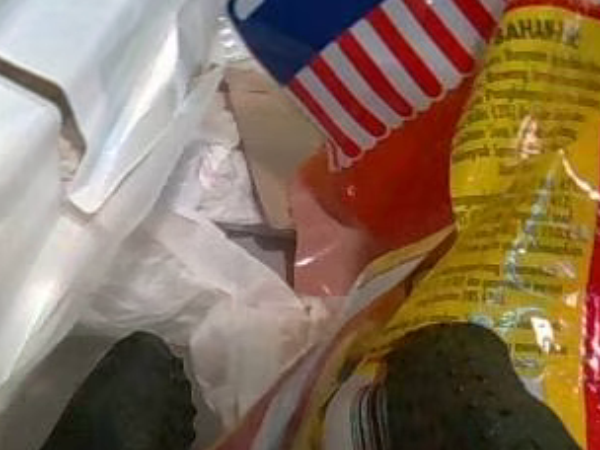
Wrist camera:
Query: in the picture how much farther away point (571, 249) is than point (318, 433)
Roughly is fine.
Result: ~2 cm
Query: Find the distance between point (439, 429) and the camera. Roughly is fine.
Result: ~8 cm
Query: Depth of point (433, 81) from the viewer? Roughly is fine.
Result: ~13 cm
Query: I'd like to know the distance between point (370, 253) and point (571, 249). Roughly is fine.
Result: ~3 cm
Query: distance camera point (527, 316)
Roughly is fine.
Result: ~10 cm
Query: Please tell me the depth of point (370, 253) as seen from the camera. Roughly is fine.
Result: ~13 cm
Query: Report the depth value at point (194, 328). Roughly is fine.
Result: ~12 cm
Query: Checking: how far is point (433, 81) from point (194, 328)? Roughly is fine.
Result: ~5 cm
